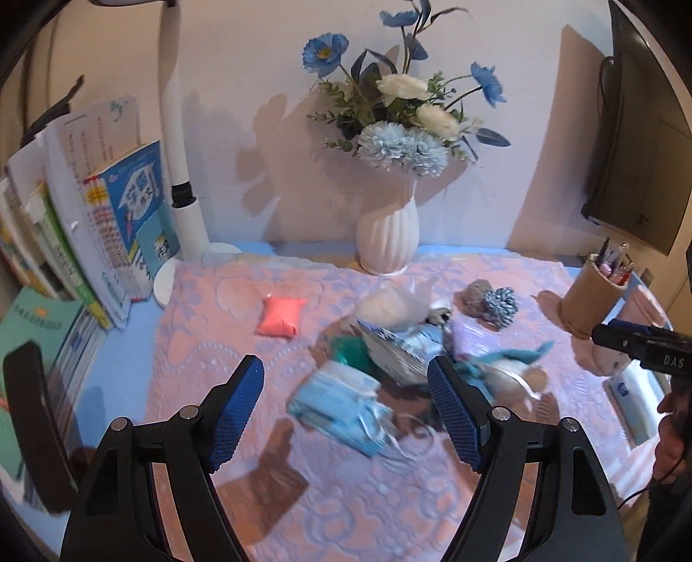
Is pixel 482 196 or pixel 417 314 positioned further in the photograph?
pixel 482 196

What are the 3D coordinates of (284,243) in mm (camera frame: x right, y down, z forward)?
(-103, -78, 452)

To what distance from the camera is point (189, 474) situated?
0.045 meters

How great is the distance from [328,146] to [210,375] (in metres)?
0.302

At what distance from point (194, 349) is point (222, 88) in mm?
347

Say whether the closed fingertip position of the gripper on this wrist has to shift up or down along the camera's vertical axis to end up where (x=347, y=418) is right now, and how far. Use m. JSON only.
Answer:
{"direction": "down", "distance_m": 0.074}

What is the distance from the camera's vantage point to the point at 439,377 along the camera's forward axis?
9.7 centimetres

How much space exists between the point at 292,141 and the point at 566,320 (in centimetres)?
52.0

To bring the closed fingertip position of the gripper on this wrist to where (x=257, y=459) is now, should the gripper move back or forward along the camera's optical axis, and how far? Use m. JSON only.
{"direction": "forward", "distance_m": 0.055}

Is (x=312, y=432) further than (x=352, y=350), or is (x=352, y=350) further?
(x=352, y=350)

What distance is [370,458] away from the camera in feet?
0.651

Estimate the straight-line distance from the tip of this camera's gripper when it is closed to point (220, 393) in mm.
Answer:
65

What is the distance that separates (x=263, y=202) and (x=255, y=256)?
0.293ft

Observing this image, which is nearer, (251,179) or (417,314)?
(417,314)

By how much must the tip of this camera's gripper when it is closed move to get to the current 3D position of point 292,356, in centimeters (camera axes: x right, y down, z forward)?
(-5.3, 3.8, 14.1)

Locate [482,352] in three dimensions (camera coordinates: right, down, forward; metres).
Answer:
(0.143, 0.065, 0.239)

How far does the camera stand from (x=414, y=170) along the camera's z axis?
26.8 centimetres

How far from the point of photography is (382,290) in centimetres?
26.1

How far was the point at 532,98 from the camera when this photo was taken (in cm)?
28.0

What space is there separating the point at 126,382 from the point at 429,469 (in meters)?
0.346

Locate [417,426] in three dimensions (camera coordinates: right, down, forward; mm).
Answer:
(70, 132, 222)

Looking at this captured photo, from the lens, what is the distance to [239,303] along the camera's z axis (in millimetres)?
311

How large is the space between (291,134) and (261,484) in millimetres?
417

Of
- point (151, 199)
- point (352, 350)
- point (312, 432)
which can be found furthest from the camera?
point (151, 199)

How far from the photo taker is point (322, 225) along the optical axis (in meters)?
0.440

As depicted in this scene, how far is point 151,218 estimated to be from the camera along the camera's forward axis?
0.323 m

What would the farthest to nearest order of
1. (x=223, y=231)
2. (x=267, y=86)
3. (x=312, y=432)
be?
(x=223, y=231), (x=267, y=86), (x=312, y=432)
